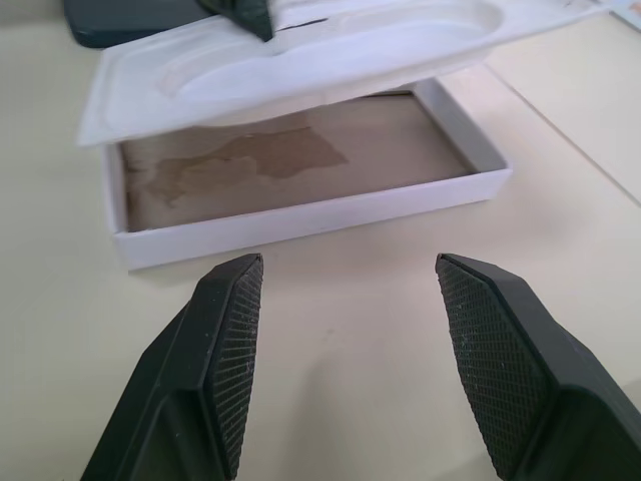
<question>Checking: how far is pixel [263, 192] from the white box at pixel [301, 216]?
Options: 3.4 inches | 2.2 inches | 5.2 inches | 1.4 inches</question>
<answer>1.4 inches</answer>
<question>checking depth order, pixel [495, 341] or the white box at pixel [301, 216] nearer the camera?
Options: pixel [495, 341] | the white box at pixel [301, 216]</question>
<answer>pixel [495, 341]</answer>
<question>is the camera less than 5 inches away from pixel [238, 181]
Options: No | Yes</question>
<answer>No</answer>
